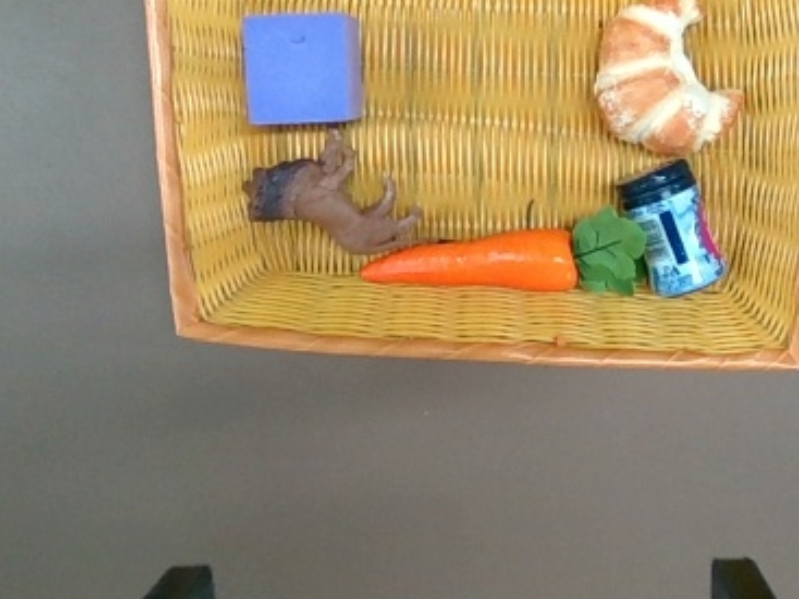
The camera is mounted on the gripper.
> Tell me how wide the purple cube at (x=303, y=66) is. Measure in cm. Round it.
Around 7 cm across.
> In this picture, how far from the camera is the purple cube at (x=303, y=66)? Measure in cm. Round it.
Around 49 cm.
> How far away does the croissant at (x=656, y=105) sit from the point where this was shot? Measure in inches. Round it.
I'd estimate 20 in.
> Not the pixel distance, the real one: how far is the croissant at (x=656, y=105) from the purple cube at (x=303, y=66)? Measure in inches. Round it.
Somewhere around 8 in.
